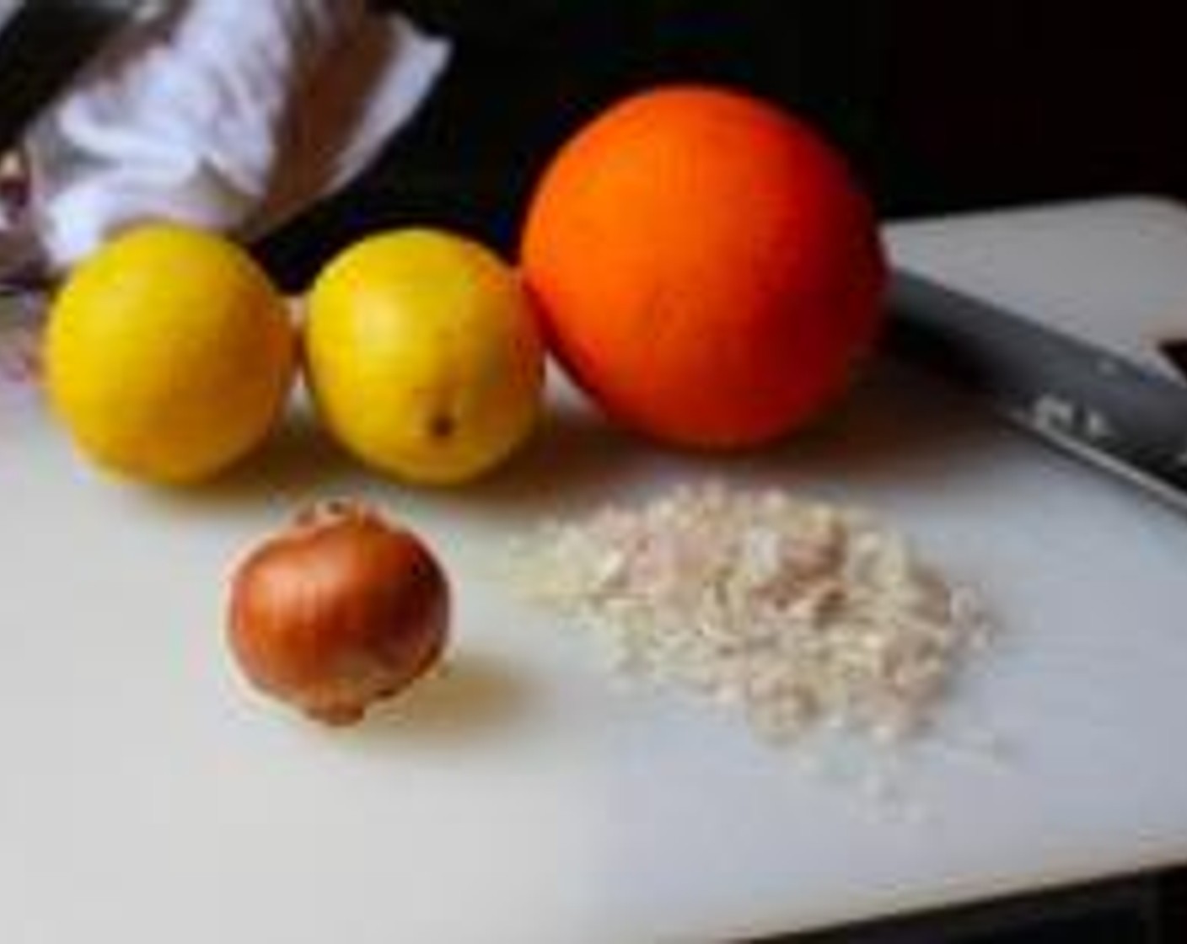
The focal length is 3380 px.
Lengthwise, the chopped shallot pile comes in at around 10.6 cm.
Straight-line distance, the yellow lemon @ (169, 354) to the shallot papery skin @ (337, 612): 9.6 cm.
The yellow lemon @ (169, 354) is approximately 5.9 cm in width.
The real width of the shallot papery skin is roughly 4.8 cm.
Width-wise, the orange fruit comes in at 8.8 cm.
